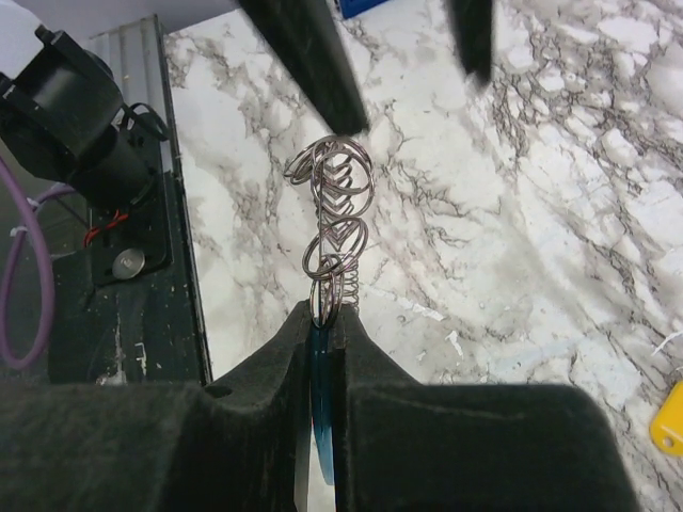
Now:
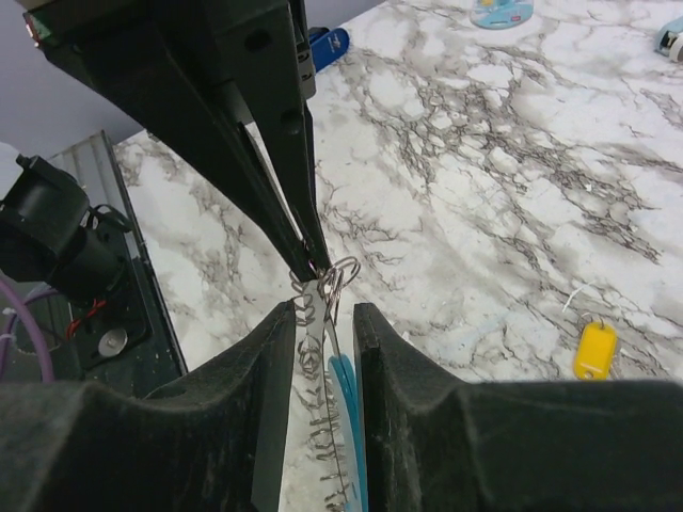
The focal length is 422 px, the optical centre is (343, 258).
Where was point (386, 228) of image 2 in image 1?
[457, 201]
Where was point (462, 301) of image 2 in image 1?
[530, 311]
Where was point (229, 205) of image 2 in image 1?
[280, 133]
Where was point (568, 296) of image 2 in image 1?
[663, 337]
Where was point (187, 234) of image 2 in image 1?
[227, 156]
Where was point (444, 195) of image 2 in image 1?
[535, 176]
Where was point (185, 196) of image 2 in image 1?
[232, 111]
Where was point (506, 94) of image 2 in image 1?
[643, 61]
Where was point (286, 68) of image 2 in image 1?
moved
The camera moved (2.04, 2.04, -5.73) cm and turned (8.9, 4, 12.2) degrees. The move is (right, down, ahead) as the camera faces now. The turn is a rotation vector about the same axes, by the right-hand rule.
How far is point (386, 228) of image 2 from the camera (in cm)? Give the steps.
In image 1: (457, 201)
Lens distortion: small
Without the rotation = (457, 201) rotated by (-8.9, -4, -12.2) degrees = (418, 248)
Shift in x = 418 - 386 = 32 px
Pixels from centre = 418 - 343 = 75 px
Depth = (focal length * move right - pixels from centre * move ahead) / shift = (422 * 2.04 - 75 * (-5.73)) / 32 = (860.88 - (-429.75)) / 32 = 1290.63 / 32 = 40.3 cm
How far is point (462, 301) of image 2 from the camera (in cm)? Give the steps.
In image 1: (530, 311)
Lens distortion: small
Without the rotation = (530, 311) rotated by (-8.9, -4, -12.2) degrees = (514, 338)
Shift in x = 514 - 462 = 52 px
Pixels from centre = 514 - 343 = 171 px
Depth = (focal length * move right - pixels from centre * move ahead) / shift = (422 * 2.04 - 171 * (-5.73)) / 52 = (860.88 - (-979.83)) / 52 = 1840.71 / 52 = 35.4 cm
